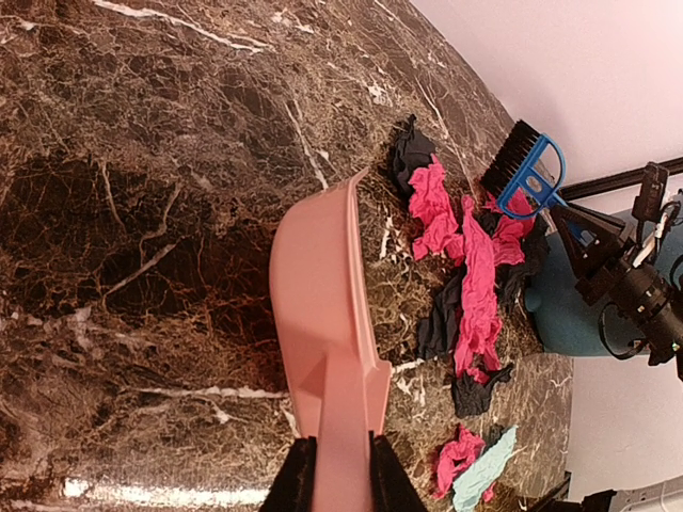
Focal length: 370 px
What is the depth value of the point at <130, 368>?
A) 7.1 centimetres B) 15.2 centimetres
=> B) 15.2 centimetres
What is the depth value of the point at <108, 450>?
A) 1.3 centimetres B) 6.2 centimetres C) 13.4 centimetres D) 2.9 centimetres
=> C) 13.4 centimetres
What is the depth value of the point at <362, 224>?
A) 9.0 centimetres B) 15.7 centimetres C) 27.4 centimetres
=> C) 27.4 centimetres
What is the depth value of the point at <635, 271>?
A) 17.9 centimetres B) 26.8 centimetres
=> B) 26.8 centimetres
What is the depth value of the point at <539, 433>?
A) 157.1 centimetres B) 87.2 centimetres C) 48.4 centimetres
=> C) 48.4 centimetres
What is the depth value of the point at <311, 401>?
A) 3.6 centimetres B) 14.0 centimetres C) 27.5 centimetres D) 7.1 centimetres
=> B) 14.0 centimetres
